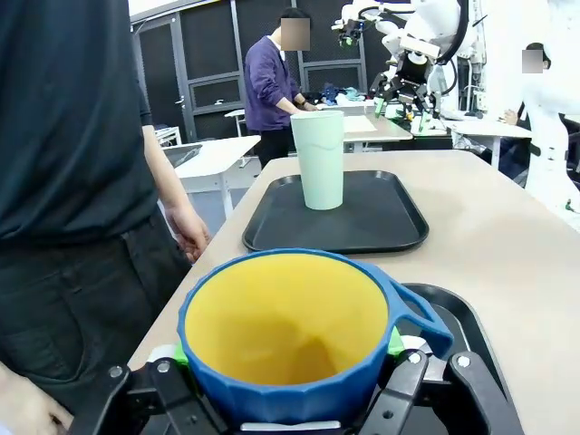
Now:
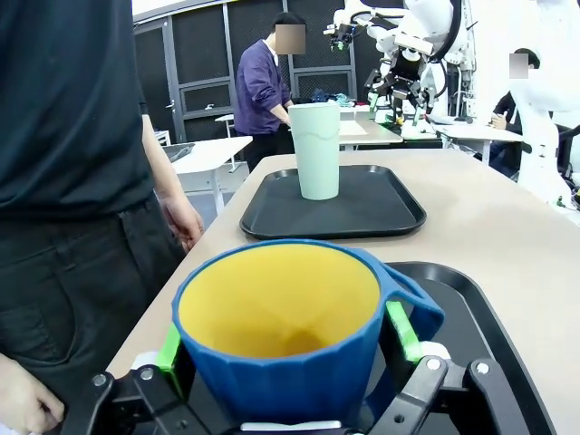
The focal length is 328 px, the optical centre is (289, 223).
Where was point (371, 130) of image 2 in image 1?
[380, 126]
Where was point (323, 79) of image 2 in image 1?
[332, 72]
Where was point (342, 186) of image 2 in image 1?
[347, 193]
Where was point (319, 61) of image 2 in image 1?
[328, 55]
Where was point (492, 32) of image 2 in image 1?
[501, 24]
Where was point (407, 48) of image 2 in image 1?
[413, 51]
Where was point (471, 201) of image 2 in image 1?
[477, 211]
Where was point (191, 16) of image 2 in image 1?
[199, 12]
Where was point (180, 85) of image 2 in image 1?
[190, 81]
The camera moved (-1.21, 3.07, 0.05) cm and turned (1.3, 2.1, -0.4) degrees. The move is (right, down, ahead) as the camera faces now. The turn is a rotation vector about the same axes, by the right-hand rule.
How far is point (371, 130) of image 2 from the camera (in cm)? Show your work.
In image 1: (380, 126)
Lens distortion: small
Corrected for the turn = (380, 126) rotated by (-1.3, -2.1, 0.4) degrees = (367, 135)
Disparity in y = 135 - 130 = 5 px, too small to triangulate
Depth by eye: about 201.4 cm
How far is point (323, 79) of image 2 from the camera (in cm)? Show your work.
In image 1: (332, 72)
Lens distortion: too large to triangulate
Depth by eye: about 427.3 cm
